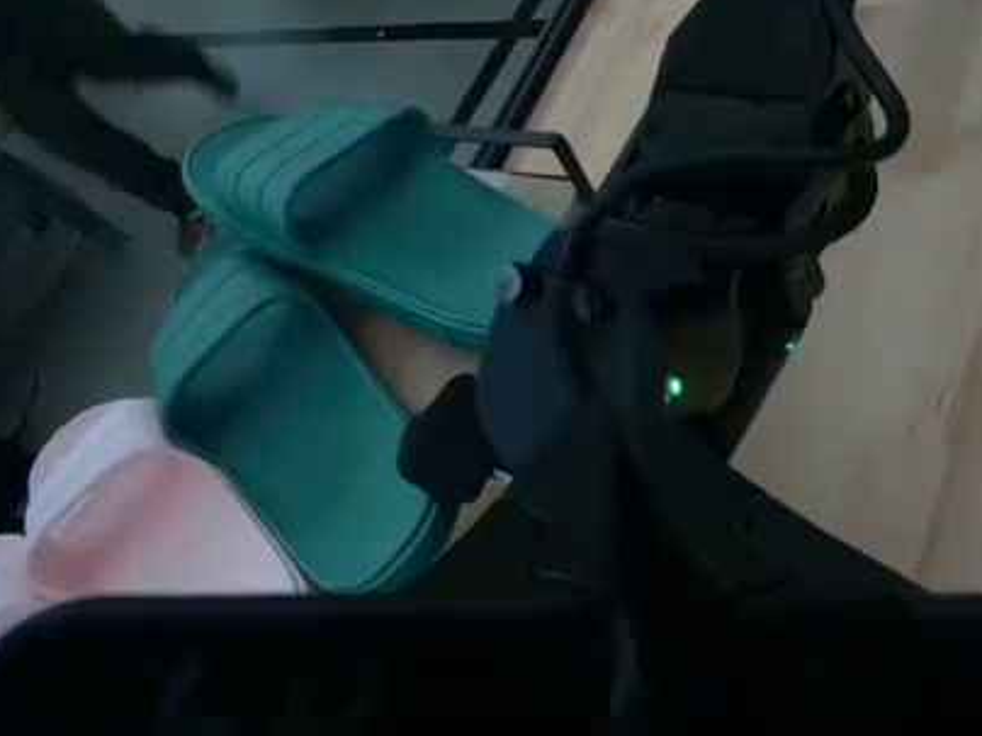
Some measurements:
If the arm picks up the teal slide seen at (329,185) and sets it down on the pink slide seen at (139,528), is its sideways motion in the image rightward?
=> No
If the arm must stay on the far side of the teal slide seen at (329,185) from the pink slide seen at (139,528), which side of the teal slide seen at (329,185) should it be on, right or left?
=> Right
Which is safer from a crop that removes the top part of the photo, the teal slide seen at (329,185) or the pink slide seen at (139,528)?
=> The pink slide
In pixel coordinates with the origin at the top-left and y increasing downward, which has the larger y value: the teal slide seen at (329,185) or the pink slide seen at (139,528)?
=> The pink slide
